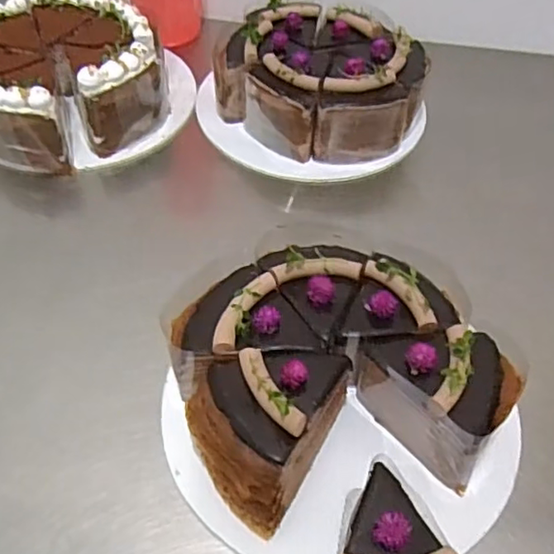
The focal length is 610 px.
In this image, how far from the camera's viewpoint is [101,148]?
52.3 centimetres

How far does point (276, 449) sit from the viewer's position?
0.30 meters

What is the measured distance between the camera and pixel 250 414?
31.3 cm

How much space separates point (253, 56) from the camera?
0.52 metres

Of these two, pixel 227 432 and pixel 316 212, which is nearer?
pixel 227 432

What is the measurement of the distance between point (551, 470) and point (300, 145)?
308 millimetres

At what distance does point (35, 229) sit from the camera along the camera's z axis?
0.46 meters

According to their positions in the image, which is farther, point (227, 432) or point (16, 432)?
point (16, 432)

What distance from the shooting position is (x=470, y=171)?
21.20 inches

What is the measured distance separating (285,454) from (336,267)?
0.12m

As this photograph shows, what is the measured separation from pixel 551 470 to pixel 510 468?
0.03 meters

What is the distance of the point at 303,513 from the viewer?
1.097 ft

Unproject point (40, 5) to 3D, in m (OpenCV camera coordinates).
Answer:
(-0.216, -0.248, 0.569)

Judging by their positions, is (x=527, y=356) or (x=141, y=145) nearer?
(x=527, y=356)

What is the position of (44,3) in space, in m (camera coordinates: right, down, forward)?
(-0.213, -0.250, 0.568)

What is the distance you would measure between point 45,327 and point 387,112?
307 mm

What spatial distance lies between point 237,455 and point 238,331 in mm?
68

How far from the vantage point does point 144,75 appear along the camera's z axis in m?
0.52

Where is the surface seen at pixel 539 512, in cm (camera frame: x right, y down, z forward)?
(14.6, 13.1, 33.5)

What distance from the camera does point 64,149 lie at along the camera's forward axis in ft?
1.65

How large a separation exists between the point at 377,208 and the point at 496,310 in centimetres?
13.0

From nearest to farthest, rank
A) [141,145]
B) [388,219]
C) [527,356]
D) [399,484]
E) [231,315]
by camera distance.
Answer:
[399,484], [231,315], [527,356], [388,219], [141,145]

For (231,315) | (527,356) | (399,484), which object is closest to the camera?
(399,484)
